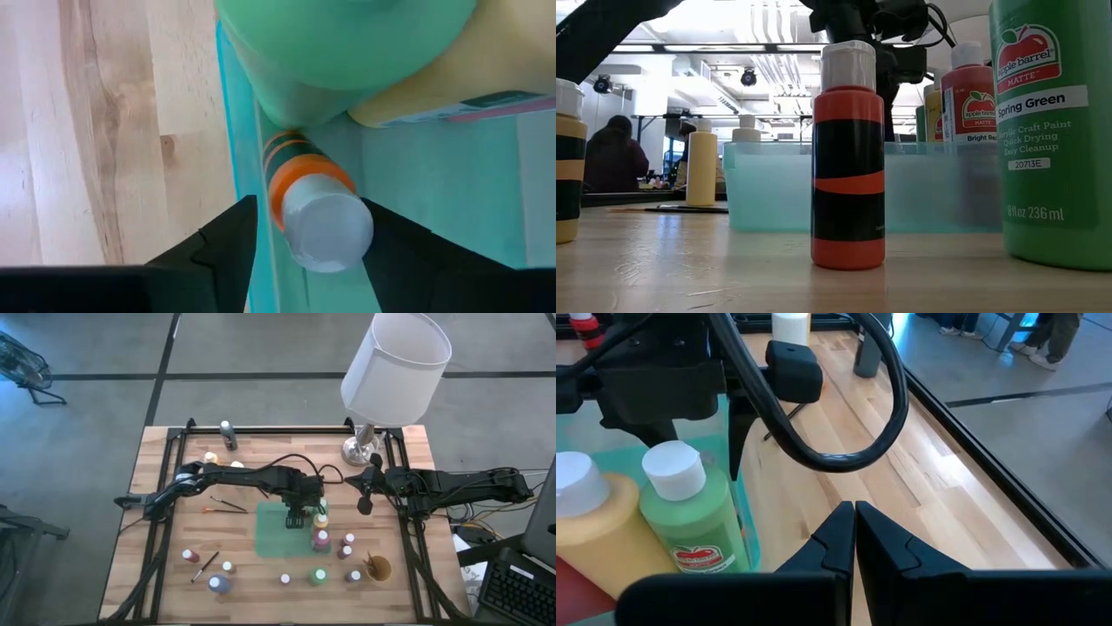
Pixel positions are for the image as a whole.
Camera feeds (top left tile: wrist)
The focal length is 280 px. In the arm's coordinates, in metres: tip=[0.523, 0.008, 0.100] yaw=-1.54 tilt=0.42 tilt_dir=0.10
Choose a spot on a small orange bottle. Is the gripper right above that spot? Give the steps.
Small orange bottle: pixel (317, 209)
Where the gripper would land: (306, 208)
Offset right in the image ≈ 0.001 m
Offset up in the image ≈ 0.003 m
Image right, in the arm's axes = (cos(yaw), sin(yaw)) = (cos(-1.54), sin(-1.54)) = (0.031, -1.000)
Image up, in the arm's axes = (-sin(yaw), cos(yaw)) = (1.000, 0.031)
Move = offset right × image right + offset up × image up = 0.001 × (0.031, -1.000) + 0.003 × (1.000, 0.031) = (0.003, -0.001) m
Target = tip + move = (0.523, 0.008) + (0.003, -0.001) = (0.526, 0.007) m
Length of the move = √(0.003² + (-0.001)²) = 0.003 m
Lined up (within 0.02 m)? 0.003 < 0.02, so yes
